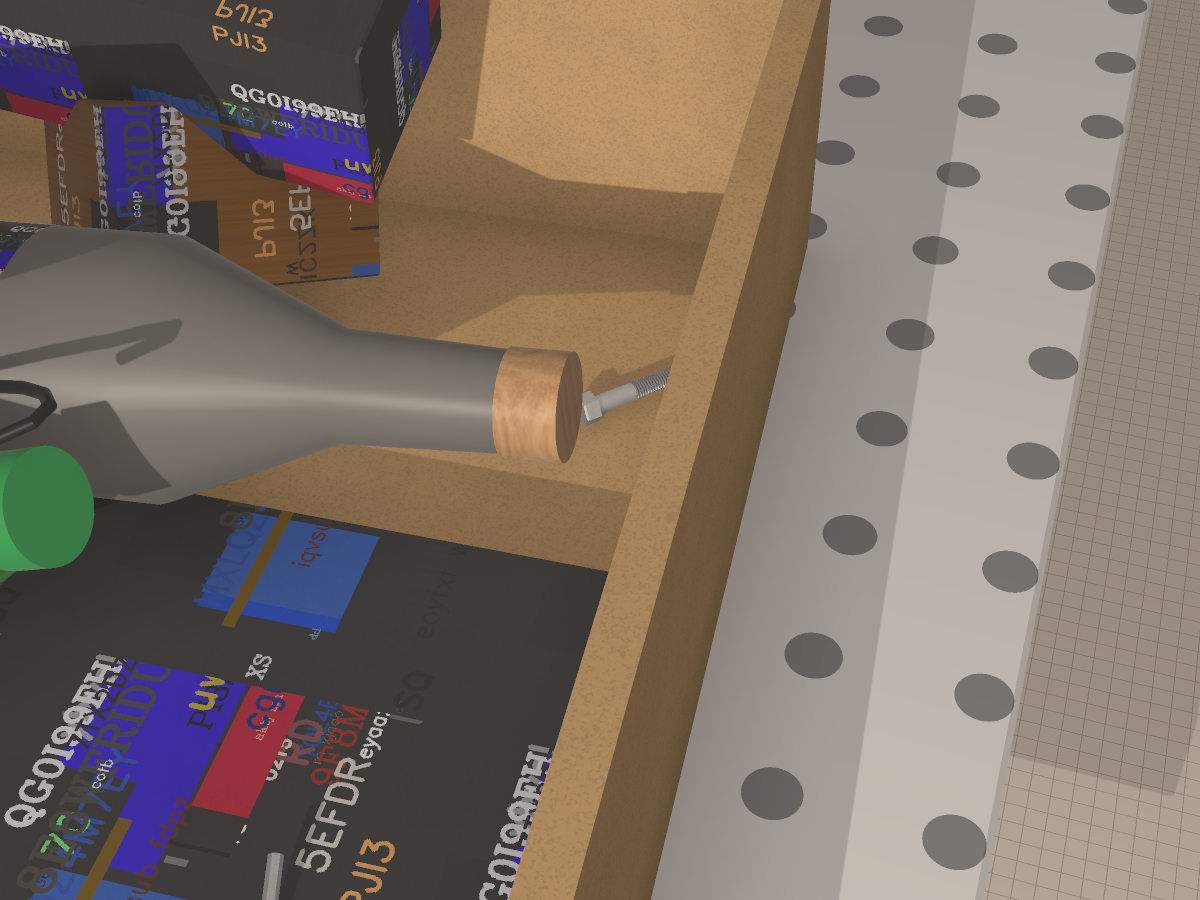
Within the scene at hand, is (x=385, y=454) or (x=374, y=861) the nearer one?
(x=374, y=861)

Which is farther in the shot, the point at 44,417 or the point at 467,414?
the point at 467,414

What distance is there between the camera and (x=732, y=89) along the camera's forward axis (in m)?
0.569

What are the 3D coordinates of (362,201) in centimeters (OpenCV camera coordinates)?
(-7.8, -8.2, 55.7)

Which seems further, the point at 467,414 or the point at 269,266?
the point at 269,266

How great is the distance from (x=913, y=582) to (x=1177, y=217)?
1.354 m

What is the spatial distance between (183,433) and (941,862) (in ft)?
0.748

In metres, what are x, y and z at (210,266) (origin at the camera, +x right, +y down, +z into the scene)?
(-0.106, -0.050, 0.458)

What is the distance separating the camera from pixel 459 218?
63.0 centimetres

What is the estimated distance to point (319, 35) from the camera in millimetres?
473

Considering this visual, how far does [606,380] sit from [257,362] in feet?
0.499

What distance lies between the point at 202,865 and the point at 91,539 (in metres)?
0.119

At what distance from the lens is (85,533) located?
42.2cm

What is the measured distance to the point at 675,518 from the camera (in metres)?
0.362

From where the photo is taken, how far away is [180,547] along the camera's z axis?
486 mm

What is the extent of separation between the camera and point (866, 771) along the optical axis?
0.458m

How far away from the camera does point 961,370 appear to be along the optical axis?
57.2 cm
